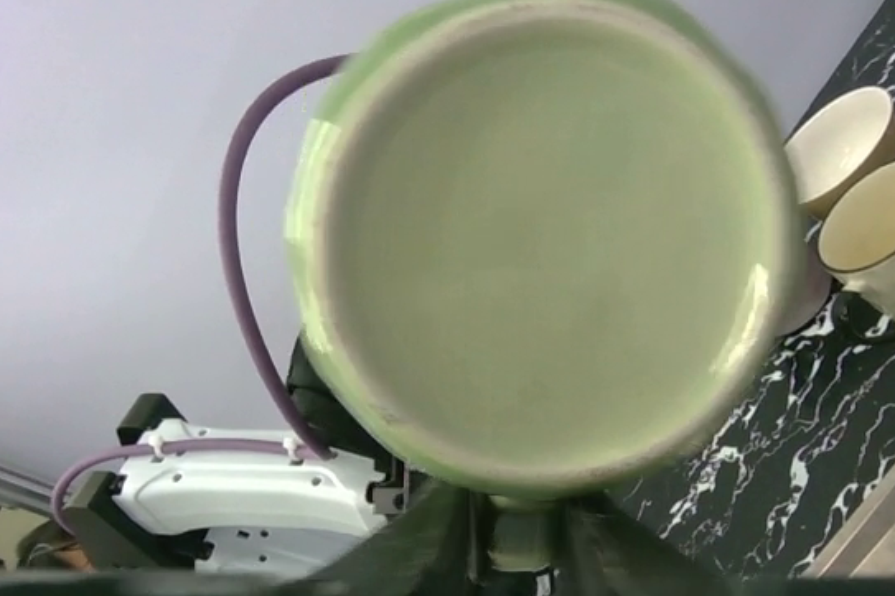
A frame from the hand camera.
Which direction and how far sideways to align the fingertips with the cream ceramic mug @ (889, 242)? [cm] Right by 23.2 cm.
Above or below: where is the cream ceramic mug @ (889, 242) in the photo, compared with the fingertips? Above.
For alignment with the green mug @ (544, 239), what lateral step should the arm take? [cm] Right by 0.5 cm.
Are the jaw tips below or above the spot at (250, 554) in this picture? Above.
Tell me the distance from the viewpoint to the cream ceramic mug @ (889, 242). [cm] Roughly 40.2 cm.
